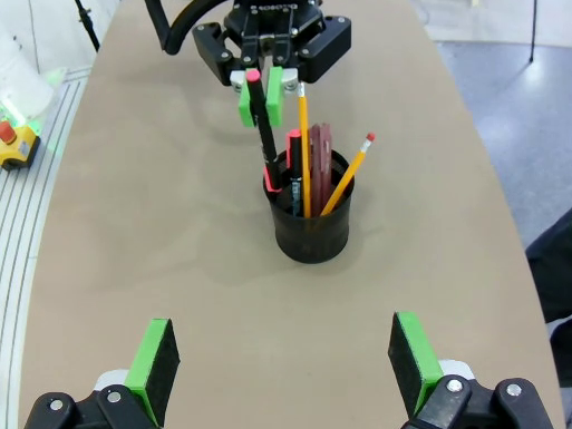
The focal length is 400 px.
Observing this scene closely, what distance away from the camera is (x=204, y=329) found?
15.84 inches

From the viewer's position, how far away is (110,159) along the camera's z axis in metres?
0.533

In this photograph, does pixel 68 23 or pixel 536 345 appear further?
pixel 68 23

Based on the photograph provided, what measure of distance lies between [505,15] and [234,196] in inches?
101.02

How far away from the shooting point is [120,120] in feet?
1.879

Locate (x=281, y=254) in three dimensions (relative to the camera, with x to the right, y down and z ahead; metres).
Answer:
(-0.005, 0.044, 0.439)

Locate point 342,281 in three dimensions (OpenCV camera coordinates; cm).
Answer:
(5.9, 7.0, 41.7)

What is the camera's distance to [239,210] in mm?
472

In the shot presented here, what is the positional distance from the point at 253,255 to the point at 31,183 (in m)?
0.558

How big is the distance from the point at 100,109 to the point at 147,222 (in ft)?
0.818

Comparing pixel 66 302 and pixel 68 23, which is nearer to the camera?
pixel 66 302

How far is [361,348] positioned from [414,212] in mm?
168

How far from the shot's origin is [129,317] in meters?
0.415

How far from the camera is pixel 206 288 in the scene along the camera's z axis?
426 mm

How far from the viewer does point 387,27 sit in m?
0.635

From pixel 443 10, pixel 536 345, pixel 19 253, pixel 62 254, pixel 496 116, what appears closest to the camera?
pixel 536 345

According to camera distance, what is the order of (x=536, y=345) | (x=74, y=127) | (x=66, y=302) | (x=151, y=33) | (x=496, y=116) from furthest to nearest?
(x=496, y=116) > (x=151, y=33) > (x=74, y=127) > (x=66, y=302) > (x=536, y=345)

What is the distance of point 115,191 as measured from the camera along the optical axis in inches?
19.86

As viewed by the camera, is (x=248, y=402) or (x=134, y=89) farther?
(x=134, y=89)

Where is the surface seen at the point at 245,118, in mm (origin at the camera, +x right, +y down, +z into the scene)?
(-27, -65, 268)

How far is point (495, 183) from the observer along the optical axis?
1.514ft

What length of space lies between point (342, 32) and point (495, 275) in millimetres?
301

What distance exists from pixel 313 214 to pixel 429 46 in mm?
400
